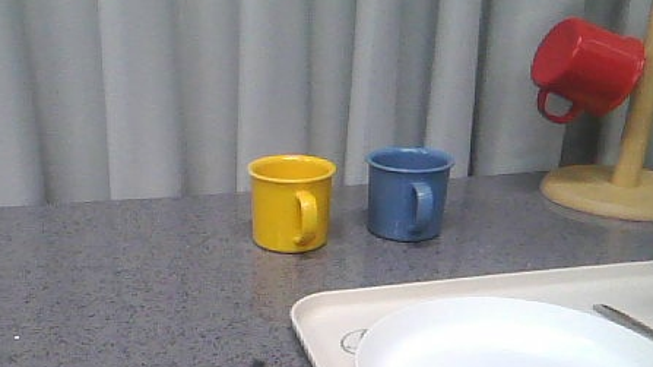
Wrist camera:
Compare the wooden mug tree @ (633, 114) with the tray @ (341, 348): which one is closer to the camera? The tray.
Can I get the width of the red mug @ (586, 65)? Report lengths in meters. Approximately 0.10 meters.
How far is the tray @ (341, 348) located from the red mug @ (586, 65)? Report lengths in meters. Approximately 0.39 meters.
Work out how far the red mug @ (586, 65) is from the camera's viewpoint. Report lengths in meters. Approximately 0.66 meters.
